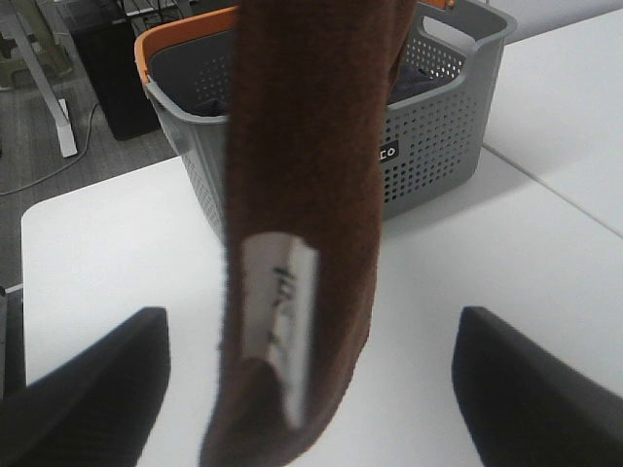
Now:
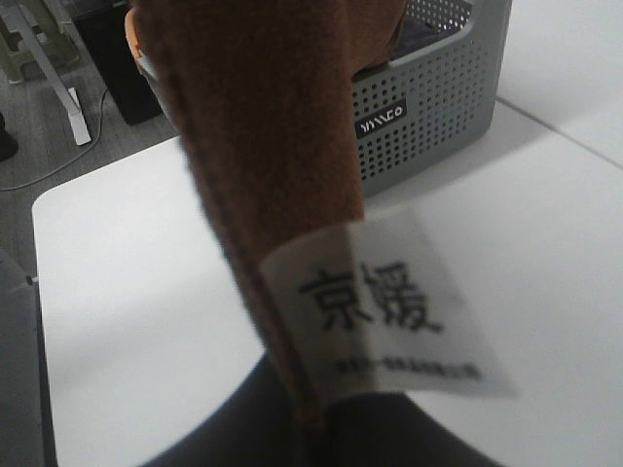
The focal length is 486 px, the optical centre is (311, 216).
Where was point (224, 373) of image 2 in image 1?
[206, 396]
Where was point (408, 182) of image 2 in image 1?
[395, 219]
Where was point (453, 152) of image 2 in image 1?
[439, 193]
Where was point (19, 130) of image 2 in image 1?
[5, 137]
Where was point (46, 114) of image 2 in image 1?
[33, 123]
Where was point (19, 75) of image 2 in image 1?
[10, 82]
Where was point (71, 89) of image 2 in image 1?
[62, 100]
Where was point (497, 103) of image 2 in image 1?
[483, 150]
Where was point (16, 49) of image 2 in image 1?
[8, 56]
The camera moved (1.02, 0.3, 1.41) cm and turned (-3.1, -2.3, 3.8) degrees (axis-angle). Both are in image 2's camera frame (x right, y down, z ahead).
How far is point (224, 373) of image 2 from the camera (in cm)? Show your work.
In image 1: (206, 396)
Lens distortion: small
With the camera's turn undone = (206, 396) rotated by (3.1, 2.3, -3.8) degrees = (239, 371)
Shift in x = 239 - 224 = 15 px
Pixels from centre = 239 - 311 = -72 px
Depth = (focal length · move right - pixels from centre · move ahead) / shift = (486 · 1.02 - (-72) · 1.41) / 15 = (495.72 - (-101.52)) / 15 = 597.24 / 15 = 39.8 cm
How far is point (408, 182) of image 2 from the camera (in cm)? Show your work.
In image 1: (395, 219)
Lens distortion: small
With the camera's turn undone = (395, 219) rotated by (3.1, 2.3, -3.8) degrees = (415, 186)
Shift in x = 415 - 408 = 7 px, too small to triangulate
Depth ≈ 49.0 cm
